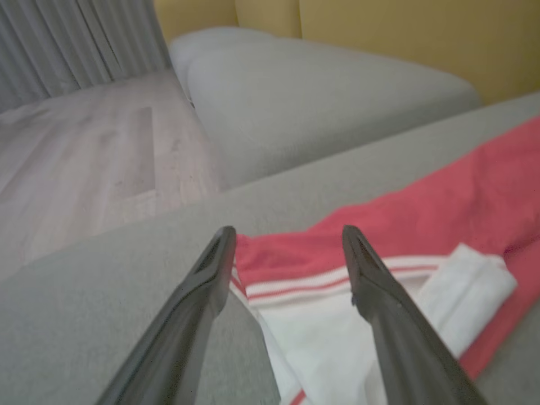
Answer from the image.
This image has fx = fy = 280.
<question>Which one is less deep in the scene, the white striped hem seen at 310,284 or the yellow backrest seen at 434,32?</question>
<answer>The white striped hem.</answer>
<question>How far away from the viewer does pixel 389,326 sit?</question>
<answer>66 mm.</answer>
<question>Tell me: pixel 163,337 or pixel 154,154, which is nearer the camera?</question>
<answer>Pixel 163,337.</answer>
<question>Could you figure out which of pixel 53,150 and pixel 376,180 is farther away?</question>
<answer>Pixel 53,150.</answer>
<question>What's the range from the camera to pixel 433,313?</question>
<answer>137 mm.</answer>
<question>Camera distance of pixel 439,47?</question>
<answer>690 mm.</answer>
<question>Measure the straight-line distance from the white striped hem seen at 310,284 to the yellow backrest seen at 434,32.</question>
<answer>822 mm.</answer>
